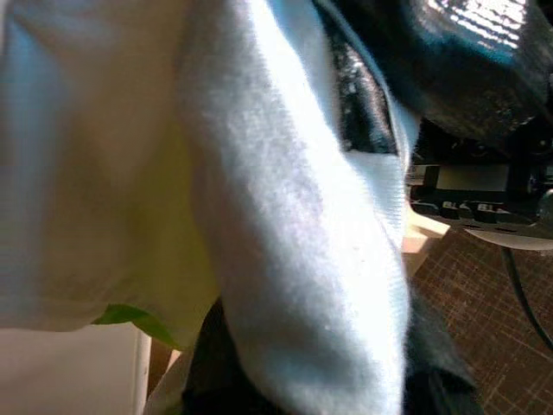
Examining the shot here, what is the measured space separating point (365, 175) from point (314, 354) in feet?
0.100

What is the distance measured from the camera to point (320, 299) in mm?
54

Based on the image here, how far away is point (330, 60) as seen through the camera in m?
0.059

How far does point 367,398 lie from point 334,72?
5.3 cm

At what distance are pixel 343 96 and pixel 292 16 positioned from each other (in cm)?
1.6

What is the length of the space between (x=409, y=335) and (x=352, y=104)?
40 mm

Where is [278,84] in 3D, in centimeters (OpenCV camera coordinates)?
(0.0, -1.9, 5.6)

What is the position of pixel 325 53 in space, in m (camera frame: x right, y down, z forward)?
(0.008, -0.026, 0.059)

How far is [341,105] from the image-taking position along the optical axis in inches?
2.33

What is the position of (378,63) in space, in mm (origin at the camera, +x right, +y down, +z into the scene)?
(18, -26, 63)

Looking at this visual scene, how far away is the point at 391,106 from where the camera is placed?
6.3 centimetres

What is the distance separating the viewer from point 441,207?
0.115m

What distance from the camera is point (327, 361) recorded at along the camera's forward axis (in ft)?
0.180

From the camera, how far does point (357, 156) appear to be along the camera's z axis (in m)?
0.060

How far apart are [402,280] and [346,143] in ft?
0.084

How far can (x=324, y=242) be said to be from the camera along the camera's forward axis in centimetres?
5.5

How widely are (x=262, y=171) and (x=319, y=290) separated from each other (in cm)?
2.0

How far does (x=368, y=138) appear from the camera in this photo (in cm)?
6.0
